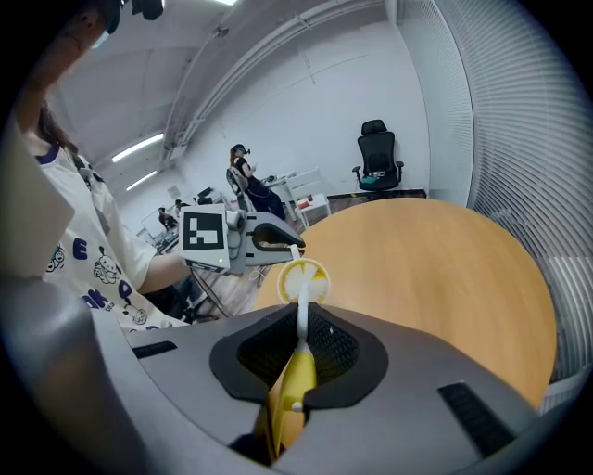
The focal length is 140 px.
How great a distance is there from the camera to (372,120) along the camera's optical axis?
4.891 feet

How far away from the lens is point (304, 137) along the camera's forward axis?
2.12m

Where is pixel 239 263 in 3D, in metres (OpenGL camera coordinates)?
(-0.096, -0.043, -0.201)

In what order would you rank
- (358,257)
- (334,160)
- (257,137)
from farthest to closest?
(257,137)
(334,160)
(358,257)

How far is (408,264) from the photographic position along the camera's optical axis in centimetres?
35.3

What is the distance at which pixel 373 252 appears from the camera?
0.44 meters

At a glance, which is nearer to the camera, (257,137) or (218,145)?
(257,137)

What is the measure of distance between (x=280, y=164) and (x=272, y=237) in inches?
109.27

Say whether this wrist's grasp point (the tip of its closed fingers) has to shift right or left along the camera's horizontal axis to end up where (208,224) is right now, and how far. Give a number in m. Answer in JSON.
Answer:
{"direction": "left", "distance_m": 0.114}

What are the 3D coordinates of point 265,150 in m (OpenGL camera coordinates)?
(-0.755, 1.725, -2.546)

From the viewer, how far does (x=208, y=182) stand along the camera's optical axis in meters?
3.79

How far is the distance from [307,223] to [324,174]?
3.553ft

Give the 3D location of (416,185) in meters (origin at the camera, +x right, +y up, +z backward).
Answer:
(1.696, 0.755, -1.686)

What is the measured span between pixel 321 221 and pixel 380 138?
177.1 cm

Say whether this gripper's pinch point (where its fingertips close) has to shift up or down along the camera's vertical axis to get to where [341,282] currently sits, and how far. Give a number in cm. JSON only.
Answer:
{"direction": "down", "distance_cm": 8.6}

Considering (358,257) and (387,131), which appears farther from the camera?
(387,131)

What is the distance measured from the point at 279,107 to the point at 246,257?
2884 millimetres

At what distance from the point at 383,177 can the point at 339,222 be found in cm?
156.7

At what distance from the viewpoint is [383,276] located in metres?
0.36

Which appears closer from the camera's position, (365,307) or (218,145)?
(365,307)

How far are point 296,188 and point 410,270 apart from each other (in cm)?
134.0

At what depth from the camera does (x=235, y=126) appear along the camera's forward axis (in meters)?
2.44

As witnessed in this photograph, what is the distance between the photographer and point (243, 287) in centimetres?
159.9

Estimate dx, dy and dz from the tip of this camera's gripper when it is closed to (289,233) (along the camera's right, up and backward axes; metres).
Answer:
(-0.016, 0.057, -0.142)

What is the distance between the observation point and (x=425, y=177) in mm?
1524

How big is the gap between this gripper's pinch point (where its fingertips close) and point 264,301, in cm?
37.4

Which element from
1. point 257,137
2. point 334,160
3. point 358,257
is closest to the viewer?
point 358,257
